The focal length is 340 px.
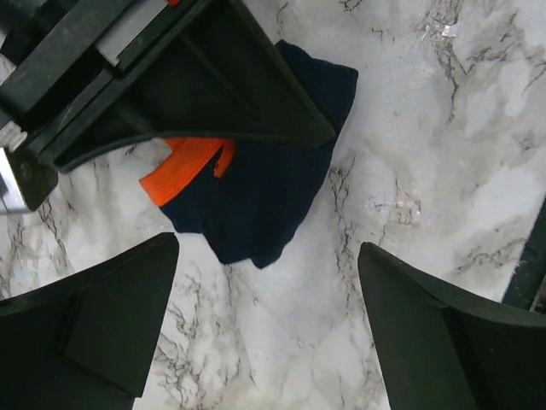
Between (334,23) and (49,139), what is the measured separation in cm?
14.4

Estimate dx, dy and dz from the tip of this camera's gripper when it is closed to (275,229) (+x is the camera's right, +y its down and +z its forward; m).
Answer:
(0.006, -0.008, 0.031)

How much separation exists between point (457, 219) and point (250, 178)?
122 millimetres

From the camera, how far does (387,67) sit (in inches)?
6.87

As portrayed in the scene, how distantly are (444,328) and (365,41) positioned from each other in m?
0.153

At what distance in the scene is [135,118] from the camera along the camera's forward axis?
0.443 ft

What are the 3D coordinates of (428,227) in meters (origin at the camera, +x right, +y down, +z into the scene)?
(0.090, 0.011, 0.196)

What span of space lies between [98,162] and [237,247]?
112 mm

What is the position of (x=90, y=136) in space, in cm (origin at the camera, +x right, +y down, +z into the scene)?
(-7.6, -3.0, 13.7)

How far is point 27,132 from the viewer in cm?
12.1

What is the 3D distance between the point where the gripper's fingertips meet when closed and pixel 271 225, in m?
0.033

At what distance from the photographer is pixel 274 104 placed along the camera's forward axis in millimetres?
150

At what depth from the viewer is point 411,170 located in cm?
18.8

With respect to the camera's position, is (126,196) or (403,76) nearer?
(403,76)

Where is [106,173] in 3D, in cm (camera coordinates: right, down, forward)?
(-11.0, -2.3, 21.7)

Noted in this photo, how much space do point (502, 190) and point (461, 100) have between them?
56 mm

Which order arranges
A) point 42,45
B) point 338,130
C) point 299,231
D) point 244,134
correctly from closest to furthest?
point 42,45, point 244,134, point 338,130, point 299,231

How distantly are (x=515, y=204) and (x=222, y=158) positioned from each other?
165mm

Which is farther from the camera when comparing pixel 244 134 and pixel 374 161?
pixel 374 161

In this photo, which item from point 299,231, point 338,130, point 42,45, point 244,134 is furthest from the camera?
point 299,231

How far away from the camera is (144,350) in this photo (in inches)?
4.58

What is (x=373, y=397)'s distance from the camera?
0.780ft

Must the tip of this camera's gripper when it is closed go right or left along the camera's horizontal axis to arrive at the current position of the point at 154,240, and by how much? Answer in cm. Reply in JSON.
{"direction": "left", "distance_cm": 4.3}

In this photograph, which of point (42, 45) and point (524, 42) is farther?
point (524, 42)

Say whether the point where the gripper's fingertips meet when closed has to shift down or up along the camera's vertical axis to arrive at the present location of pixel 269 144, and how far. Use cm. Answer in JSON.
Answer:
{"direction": "up", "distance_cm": 5.2}

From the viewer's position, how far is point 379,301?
11.6 centimetres

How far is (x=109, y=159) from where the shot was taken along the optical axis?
213 millimetres
